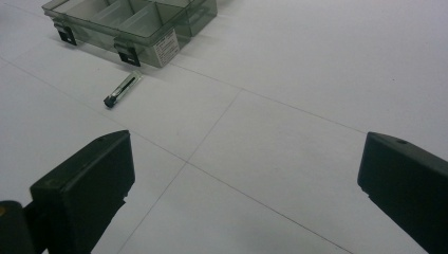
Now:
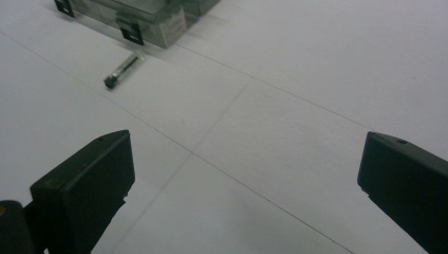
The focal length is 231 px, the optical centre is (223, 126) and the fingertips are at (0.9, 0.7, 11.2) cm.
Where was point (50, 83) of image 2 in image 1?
[54, 105]
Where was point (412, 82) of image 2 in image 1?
[400, 86]
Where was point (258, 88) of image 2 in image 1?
[248, 99]
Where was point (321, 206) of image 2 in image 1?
[317, 209]
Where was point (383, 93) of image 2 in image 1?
[372, 98]
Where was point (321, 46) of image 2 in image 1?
[308, 57]
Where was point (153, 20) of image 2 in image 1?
[148, 43]
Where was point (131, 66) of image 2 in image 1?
[128, 86]
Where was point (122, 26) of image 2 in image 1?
[119, 51]
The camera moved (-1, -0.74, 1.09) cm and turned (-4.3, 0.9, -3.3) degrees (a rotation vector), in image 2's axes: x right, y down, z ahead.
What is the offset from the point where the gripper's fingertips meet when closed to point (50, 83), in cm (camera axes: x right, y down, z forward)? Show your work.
In image 1: (54, 105)
Lens distortion: small
Without the rotation = (54, 105) rotated by (4.3, -0.9, 3.3) degrees = (48, 77)
Disparity in y = 77 − 83 = -6 px, too small to triangulate
Depth by eye ≈ 23.0 cm
Right of the camera ≈ -17.5 cm
Down from the camera ≈ -4.4 cm
Offset = (right, down, depth) − fingertips = (-17.5, -4.4, 23.0) − (0.9, 0.7, 11.2) = (-18.4, -5.1, 11.8) cm
Between the fingers? no
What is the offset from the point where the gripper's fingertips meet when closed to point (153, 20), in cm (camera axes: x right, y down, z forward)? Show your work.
In image 1: (148, 43)
Lens distortion: small
Without the rotation = (148, 43) rotated by (4.3, -0.9, 3.3) degrees = (147, 18)
Disparity in x = 147 − 153 = -6 px, too small to triangulate
Depth by eye ≈ 21.2 cm
Right of the camera = (x − centre x) × depth / focal length = (153 − 223) × 21.2 / 231 = -6.4 cm
Down from the camera = (y − centre y) × depth / focal length = (20 − 126) × 21.2 / 231 = -9.7 cm
Offset = (right, down, depth) − fingertips = (-6.4, -9.7, 21.2) − (0.9, 0.7, 11.2) = (-7.3, -10.4, 10.0) cm
Between the fingers? no
